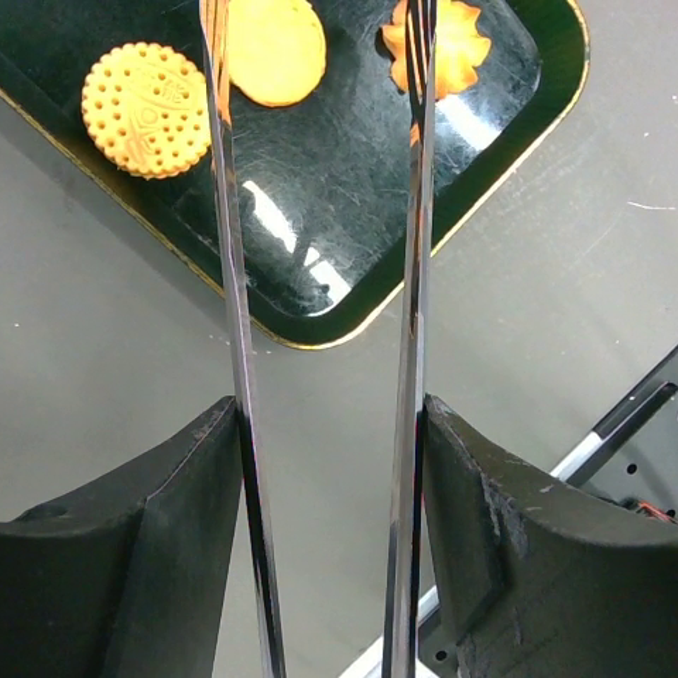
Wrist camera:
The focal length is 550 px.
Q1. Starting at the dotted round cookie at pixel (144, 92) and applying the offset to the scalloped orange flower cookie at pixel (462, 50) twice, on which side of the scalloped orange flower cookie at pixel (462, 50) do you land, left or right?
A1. right

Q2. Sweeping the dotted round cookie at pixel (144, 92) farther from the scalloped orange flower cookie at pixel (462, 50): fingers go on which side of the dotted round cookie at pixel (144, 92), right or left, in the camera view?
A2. right

